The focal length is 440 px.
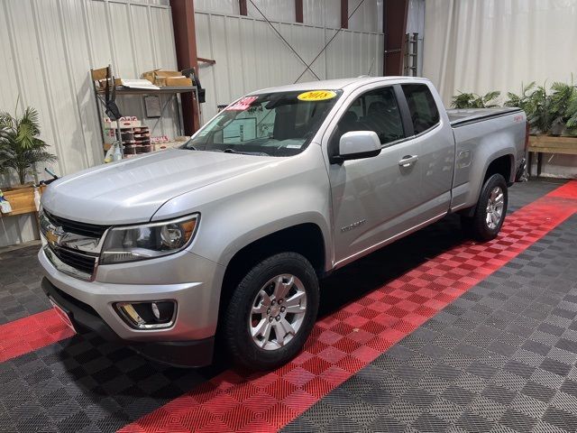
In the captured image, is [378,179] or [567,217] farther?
[567,217]

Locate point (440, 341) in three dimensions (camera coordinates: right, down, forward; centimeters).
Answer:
(99, 81, 285)

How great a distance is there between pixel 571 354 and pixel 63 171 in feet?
20.1

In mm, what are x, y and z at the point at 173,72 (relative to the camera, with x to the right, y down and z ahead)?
(-1723, -2155, 6562)

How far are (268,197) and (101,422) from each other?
1458 millimetres

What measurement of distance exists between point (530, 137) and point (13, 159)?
8480mm

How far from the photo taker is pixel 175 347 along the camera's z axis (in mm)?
2135

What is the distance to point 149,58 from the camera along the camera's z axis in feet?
22.2

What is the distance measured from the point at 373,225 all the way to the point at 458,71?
7917mm

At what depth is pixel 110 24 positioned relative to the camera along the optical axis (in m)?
6.28

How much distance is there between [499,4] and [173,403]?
9.58m

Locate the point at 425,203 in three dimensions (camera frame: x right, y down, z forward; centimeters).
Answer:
(114, -11, 362)

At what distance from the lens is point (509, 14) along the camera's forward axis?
864 cm

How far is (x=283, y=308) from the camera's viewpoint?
256 cm

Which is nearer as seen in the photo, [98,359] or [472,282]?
[98,359]

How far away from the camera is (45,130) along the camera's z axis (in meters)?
5.89

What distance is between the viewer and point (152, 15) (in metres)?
6.71

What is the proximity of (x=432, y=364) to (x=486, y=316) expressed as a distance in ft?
2.64

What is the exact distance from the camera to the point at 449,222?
18.1ft

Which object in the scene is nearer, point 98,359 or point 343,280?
point 98,359

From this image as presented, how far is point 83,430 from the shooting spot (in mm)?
2213

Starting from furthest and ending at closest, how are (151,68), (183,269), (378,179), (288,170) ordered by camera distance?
(151,68) > (378,179) > (288,170) > (183,269)

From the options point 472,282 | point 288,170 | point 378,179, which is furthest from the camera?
point 472,282
